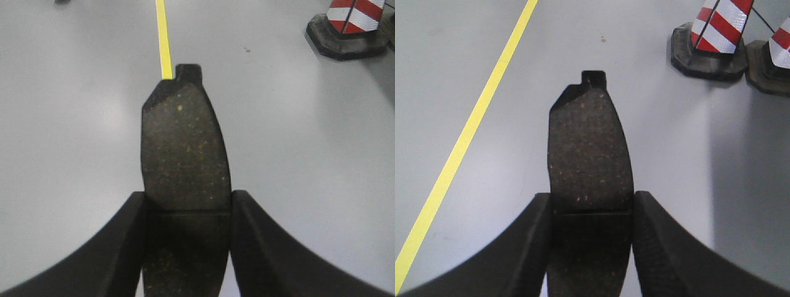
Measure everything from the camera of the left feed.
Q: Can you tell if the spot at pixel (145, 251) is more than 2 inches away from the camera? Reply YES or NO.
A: YES
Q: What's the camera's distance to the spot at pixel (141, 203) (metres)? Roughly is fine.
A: approximately 0.10 metres
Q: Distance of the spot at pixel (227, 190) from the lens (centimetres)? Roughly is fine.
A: approximately 11 centimetres
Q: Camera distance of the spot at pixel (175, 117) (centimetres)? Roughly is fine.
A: approximately 12 centimetres
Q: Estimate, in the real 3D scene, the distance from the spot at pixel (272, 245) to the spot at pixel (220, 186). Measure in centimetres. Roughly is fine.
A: approximately 3 centimetres
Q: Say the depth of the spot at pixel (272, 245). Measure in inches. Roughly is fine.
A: approximately 3 inches
